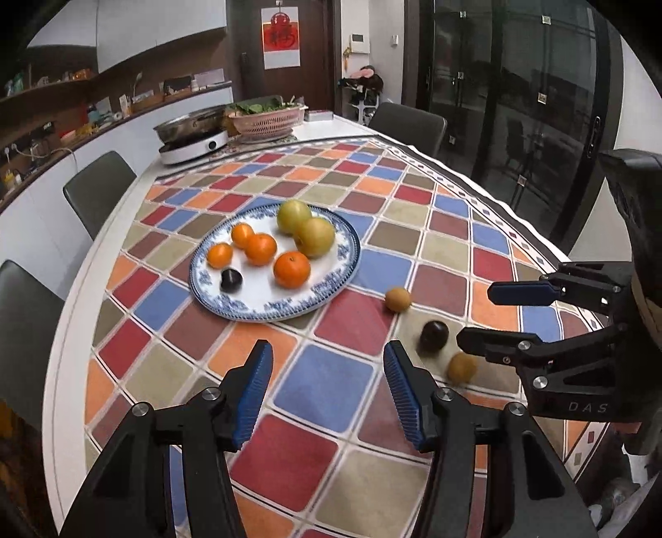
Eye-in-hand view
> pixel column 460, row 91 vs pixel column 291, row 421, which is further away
Pixel column 460, row 91.
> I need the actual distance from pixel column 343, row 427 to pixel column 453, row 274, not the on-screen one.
~22.4 cm.
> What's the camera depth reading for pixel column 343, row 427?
~17.8 cm.
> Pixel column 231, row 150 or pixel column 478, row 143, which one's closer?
Pixel column 231, row 150.
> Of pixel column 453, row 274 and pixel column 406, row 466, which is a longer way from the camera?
Pixel column 453, row 274.
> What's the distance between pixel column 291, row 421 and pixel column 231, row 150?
~78.4 cm.
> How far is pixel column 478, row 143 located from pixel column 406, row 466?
~171.2 cm.
